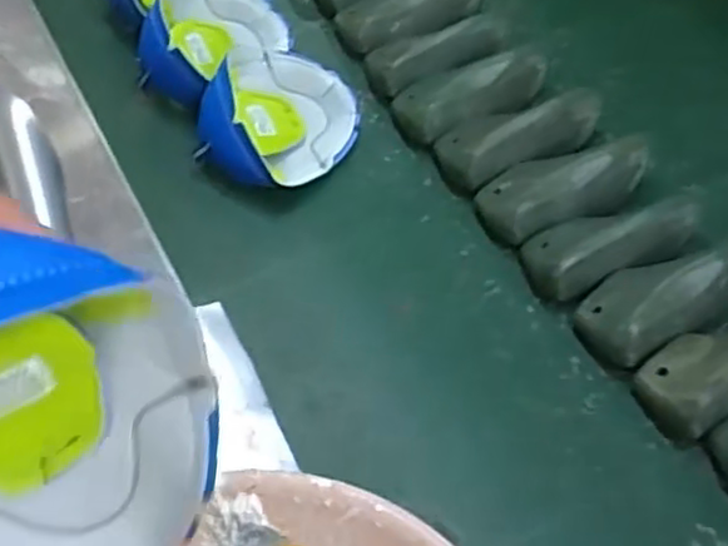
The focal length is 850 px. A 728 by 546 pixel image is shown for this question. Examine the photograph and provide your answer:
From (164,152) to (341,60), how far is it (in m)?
0.236

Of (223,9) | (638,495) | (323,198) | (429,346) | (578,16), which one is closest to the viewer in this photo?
(638,495)

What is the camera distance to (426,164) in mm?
871

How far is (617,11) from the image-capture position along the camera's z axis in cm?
105.9

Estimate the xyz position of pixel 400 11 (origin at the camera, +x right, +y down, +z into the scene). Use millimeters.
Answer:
(41, -295, 955)

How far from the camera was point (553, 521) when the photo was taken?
2.085 feet

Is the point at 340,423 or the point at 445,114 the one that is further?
the point at 445,114

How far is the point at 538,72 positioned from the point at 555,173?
0.156 m

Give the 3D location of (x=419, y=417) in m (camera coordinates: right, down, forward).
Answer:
(0.045, 0.119, 0.697)

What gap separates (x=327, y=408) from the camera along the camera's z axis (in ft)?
2.305

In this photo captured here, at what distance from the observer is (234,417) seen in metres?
0.647

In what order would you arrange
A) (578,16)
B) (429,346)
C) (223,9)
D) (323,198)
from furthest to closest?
(578,16) > (223,9) > (323,198) > (429,346)

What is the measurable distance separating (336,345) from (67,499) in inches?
14.70

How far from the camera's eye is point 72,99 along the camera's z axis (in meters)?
0.869

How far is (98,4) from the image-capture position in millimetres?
994

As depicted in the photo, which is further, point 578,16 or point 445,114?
point 578,16

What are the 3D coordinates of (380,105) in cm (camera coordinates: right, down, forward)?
(1.8, -18.2, 91.9)

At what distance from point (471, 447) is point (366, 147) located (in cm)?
35.1

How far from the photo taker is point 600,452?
0.673 meters

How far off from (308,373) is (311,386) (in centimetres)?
1.2

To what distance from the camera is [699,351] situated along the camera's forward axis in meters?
0.696

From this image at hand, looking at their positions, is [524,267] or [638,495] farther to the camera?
[524,267]

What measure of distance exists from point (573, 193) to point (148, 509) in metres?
0.536
